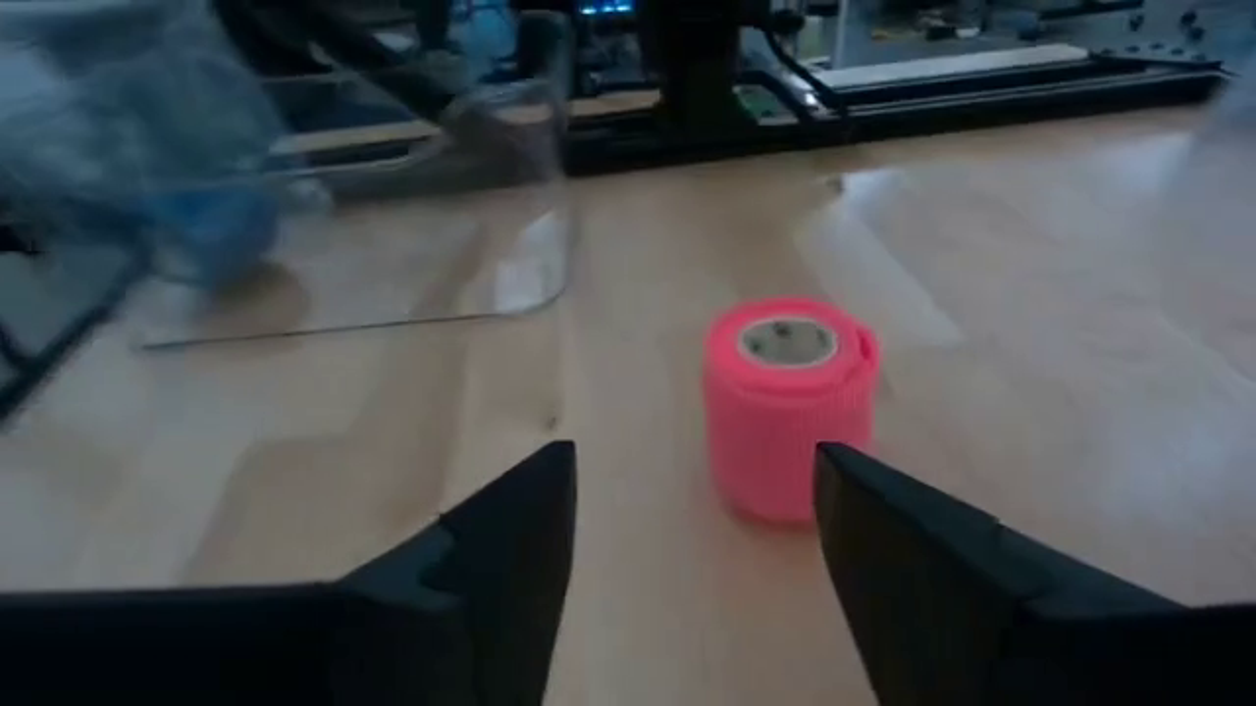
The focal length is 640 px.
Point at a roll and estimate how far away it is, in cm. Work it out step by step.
Location: (791, 365)
Edges: (790, 299), (790, 522)
Apparent size = 522 - 299 = 223 px
Physical size ~ 7.1 cm
Depth = focal length * physical size / apparent size = 640 * 7.1 / 223 = 20.4 cm
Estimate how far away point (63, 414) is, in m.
0.288
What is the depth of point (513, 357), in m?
0.293
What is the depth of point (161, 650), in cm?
3.6
